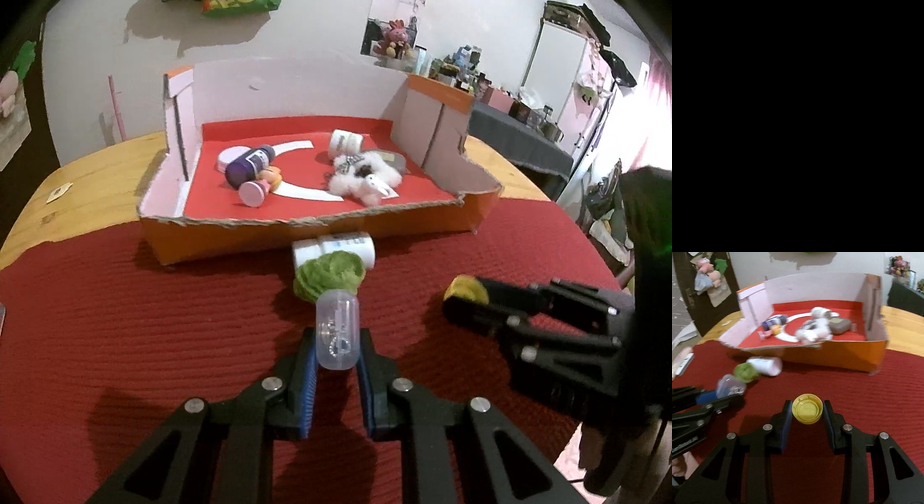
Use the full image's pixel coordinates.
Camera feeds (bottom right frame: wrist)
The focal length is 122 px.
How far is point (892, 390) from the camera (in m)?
0.127
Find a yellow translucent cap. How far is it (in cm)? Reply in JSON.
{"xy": [807, 411], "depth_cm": 11.2}
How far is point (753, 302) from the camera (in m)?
0.250
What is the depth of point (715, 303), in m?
0.928
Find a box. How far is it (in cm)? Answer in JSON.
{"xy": [847, 353], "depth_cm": 12.5}
